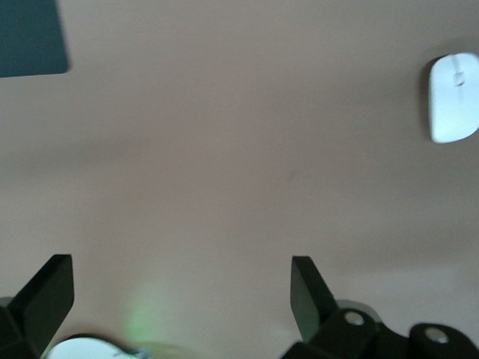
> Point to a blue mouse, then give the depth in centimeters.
There isn't a blue mouse in this view.
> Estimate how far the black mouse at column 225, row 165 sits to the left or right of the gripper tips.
I can't find the black mouse in this picture.
